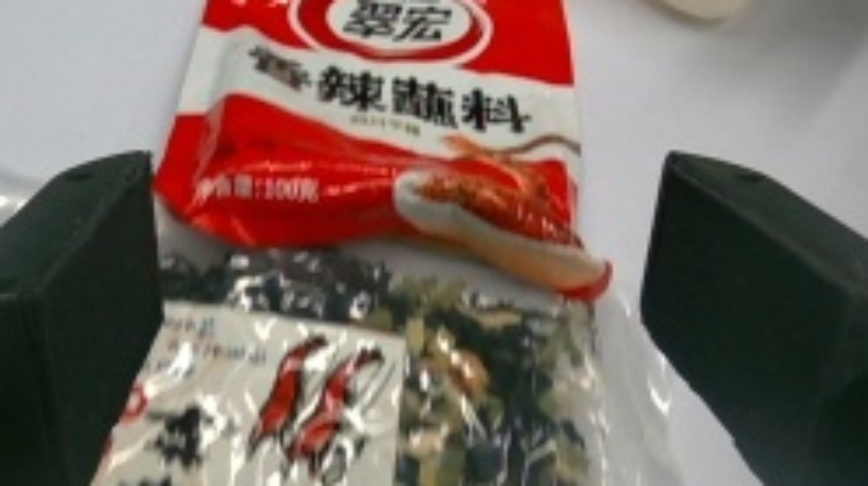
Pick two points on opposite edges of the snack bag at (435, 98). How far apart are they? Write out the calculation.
Actual size: about 15.2 cm
Opposite edges: (193, 51), (574, 126)
Apparent size = sqrt((574 - 193)^2 + (126 - 51)^2) = 388 px
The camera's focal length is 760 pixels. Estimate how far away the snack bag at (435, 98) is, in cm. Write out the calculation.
Distance = focal length * actual size / apparent size = 760 * 15.2 / 388 = 29.8 cm
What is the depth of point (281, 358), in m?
0.206
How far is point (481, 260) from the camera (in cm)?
24.6
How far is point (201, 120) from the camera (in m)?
0.261
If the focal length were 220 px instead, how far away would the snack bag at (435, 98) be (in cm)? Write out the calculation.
Distance = focal length * actual size / apparent size = 220 * 15.2 / 388 = 8.6 cm
